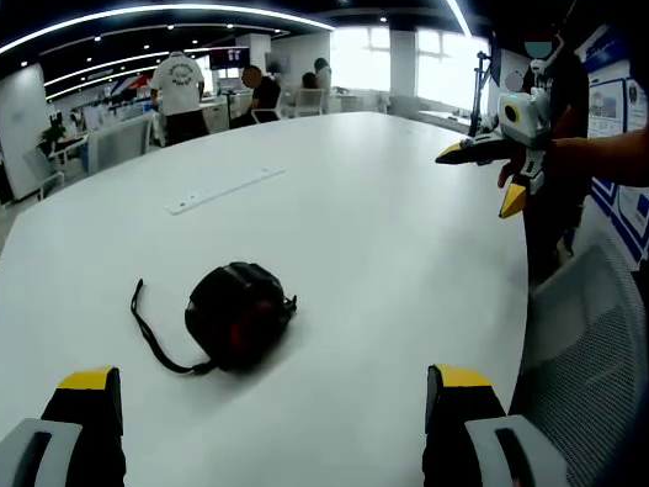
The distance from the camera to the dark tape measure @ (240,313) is 7.2 inches.
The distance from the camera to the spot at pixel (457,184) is 24.4 inches.
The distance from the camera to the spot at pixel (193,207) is 17.6 inches.
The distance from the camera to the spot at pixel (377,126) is 46.7 inches.
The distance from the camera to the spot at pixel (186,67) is 75.9 inches.
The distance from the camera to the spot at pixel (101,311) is 9.0 inches.
